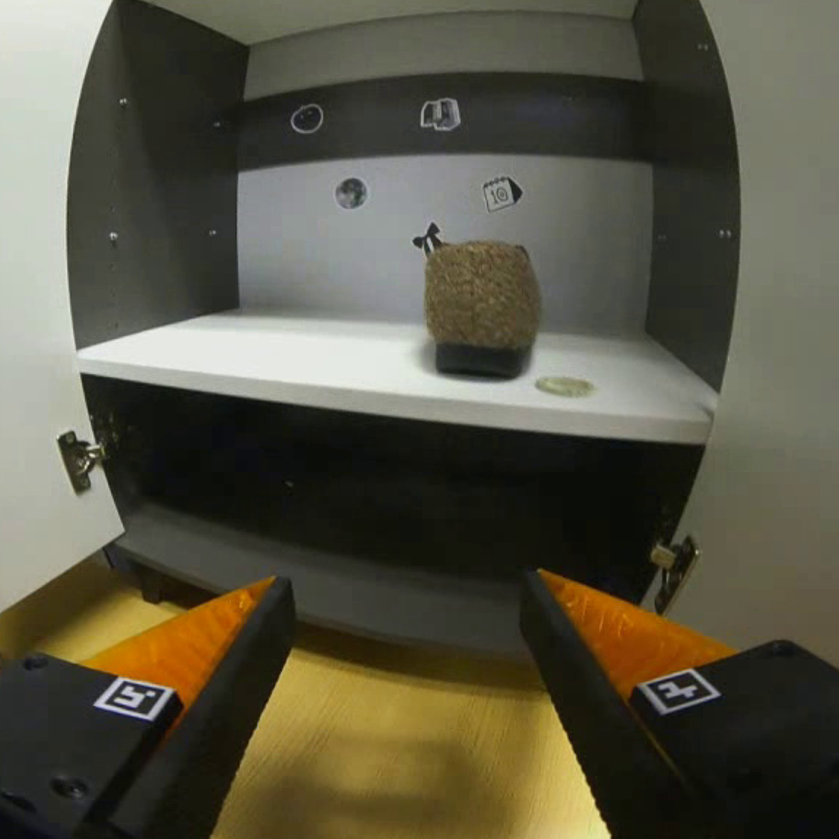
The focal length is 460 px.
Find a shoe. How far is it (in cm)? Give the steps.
Position in the image: (483, 306)
Edges: (426, 309), (540, 309)
Size in pixels = 540 - 426 = 114 px
Physical size: about 6.6 cm
Depth = focal length * physical size / size in pixels = 460 * 6.6 / 114 = 26.6 cm
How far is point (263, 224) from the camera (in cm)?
53.6
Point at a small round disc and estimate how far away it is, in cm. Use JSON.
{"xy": [563, 386], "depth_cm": 26.0}
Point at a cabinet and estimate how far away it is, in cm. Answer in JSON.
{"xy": [399, 374], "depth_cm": 28.3}
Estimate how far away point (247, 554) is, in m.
0.369
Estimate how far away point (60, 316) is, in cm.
30.2
